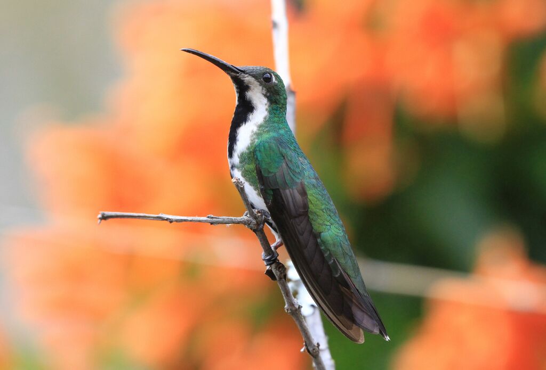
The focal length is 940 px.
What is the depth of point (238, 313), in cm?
40.3
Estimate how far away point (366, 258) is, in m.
0.402
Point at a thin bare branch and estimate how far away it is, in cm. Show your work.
Pixel: (181, 218)
Endpoints: (98, 215), (255, 222)
Size in pixels = √((255 - 98)² + (222 - 215)²) = 157 px
Real size ≈ 4.6 cm
Distance from the camera = focal length · real size / size in pixels = 940 · 4.6 / 157 = 27.5 cm
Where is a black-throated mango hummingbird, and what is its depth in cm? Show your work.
Pixel: (294, 199)
Endpoints: (210, 55), (363, 338)
Size in pixels = √((363 - 210)² + (338 - 55)²) = 322 px
Real size ≈ 11.8 cm
Distance from the camera = focal length · real size / size in pixels = 940 · 11.8 / 322 = 34.4 cm
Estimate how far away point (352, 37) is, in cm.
40.2
